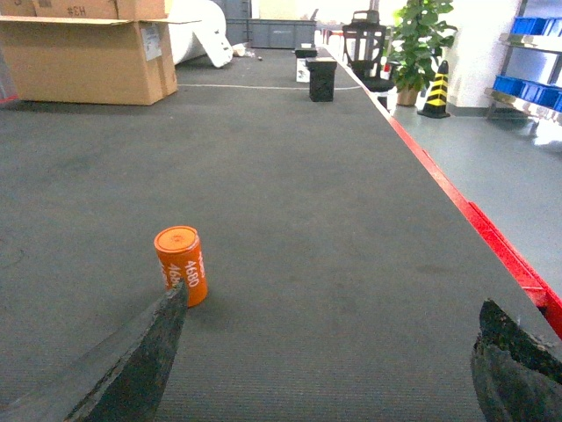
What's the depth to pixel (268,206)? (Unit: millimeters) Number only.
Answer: 596
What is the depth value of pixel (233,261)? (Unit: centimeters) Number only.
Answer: 46.4
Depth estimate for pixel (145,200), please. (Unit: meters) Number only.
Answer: 0.604
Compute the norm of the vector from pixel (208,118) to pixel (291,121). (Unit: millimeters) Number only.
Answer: 251
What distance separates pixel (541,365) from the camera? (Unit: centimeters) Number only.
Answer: 7.4
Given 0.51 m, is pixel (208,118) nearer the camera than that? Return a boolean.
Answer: False
